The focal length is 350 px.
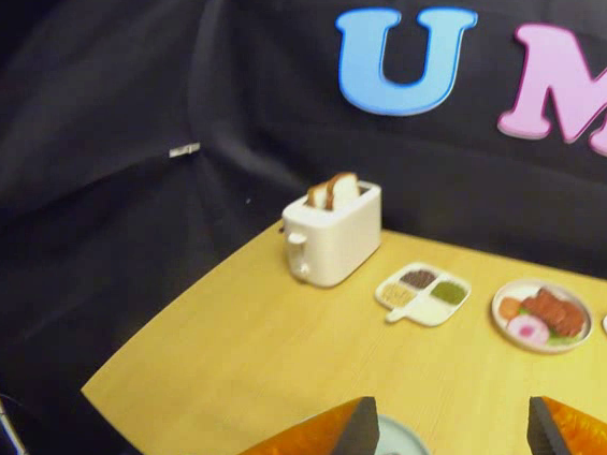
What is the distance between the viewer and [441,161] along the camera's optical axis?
0.755 m

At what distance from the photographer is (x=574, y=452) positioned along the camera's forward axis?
61 mm

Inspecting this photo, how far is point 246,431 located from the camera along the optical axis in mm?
429

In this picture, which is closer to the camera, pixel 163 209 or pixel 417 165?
pixel 417 165

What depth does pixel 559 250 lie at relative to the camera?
673mm

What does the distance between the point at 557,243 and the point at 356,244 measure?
480mm

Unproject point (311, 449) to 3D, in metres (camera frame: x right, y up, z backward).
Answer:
(-0.006, -0.083, -0.098)

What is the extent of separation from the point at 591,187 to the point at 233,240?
1.069m

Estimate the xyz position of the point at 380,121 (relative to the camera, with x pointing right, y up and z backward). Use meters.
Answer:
(0.163, 0.288, -0.794)

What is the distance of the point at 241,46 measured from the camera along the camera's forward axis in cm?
91.5

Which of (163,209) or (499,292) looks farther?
(163,209)

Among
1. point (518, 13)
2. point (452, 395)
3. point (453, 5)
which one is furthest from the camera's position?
point (453, 5)

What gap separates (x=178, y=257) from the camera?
1.115 metres

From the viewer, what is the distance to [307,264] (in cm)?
71.5

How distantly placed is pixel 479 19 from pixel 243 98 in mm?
677

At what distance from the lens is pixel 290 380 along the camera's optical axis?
0.513 meters

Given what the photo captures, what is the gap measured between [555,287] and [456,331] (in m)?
0.259

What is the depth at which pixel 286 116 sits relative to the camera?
0.936 meters

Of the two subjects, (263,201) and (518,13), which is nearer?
(518,13)

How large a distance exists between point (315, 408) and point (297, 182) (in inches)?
28.27

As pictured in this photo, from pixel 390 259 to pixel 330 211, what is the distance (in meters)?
0.221

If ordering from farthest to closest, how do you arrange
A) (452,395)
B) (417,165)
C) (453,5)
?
1. (417,165)
2. (453,5)
3. (452,395)

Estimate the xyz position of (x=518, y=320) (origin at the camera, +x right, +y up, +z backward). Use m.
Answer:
(0.377, -0.194, -0.524)
